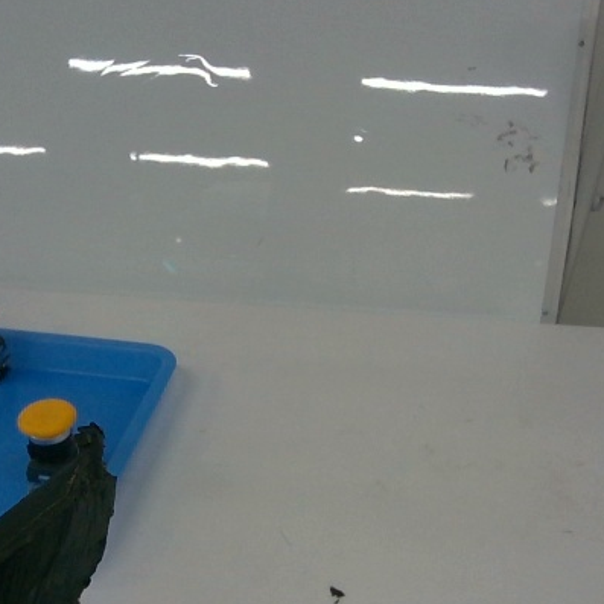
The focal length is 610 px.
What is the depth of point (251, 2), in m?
0.68
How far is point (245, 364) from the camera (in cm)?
61.6
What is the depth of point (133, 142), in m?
0.72
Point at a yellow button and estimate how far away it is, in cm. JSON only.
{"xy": [47, 419], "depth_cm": 41.0}
